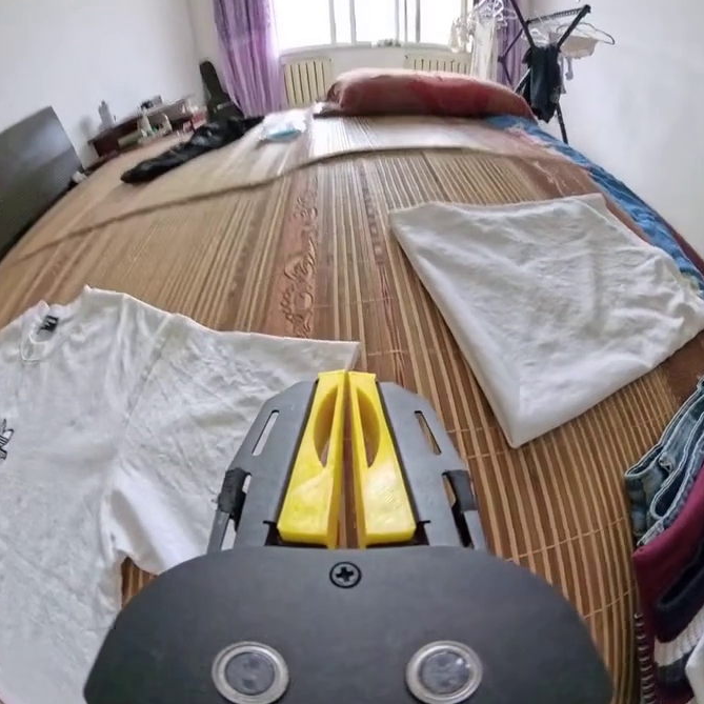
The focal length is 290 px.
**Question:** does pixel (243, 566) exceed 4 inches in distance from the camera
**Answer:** No

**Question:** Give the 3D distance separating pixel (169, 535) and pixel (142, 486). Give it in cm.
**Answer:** ~6.4 centimetres

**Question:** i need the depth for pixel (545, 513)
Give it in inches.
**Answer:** ~7.4 inches

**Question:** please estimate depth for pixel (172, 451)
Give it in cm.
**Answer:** ~25.3 centimetres

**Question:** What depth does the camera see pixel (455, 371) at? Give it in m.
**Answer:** ~0.271 metres

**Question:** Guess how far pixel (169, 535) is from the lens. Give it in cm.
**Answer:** ~20.2 centimetres

